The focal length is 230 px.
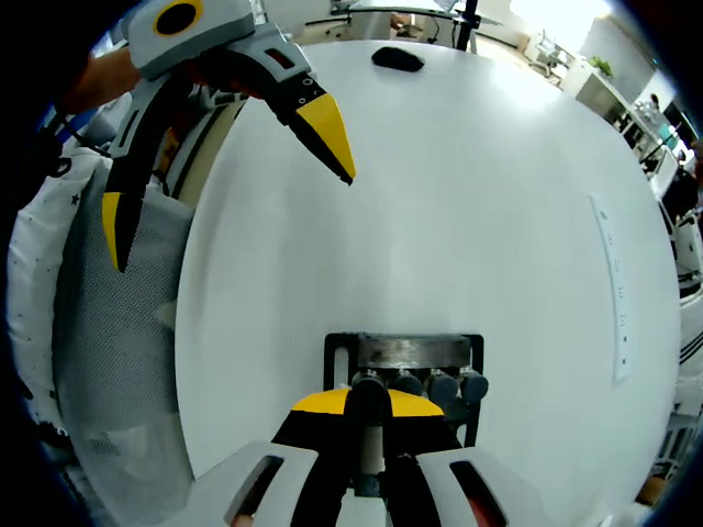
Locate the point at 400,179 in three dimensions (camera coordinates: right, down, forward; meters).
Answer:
(0.038, -0.106, 0.223)

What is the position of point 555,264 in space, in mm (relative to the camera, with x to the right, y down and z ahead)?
(218, -20, 199)

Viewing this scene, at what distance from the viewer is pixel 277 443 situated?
6.0 centimetres

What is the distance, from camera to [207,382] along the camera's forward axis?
0.604 feet

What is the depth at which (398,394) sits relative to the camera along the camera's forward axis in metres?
0.101

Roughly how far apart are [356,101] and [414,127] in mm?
96

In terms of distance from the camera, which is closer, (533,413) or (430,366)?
(430,366)

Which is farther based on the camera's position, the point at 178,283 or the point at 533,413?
the point at 178,283

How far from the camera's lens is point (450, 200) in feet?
0.710

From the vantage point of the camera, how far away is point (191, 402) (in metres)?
0.179

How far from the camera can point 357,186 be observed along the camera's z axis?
0.729 feet

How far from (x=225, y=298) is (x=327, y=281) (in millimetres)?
106

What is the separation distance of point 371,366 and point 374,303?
0.210ft

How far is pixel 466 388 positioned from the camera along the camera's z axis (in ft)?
0.393

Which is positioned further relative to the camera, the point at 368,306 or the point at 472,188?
the point at 472,188

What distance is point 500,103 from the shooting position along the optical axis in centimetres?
25.9

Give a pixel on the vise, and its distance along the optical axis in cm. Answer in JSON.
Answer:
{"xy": [402, 351], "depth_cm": 14.6}

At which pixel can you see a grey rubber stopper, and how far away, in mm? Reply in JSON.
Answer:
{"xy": [367, 387], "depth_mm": 115}

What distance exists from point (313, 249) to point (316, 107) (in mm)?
134
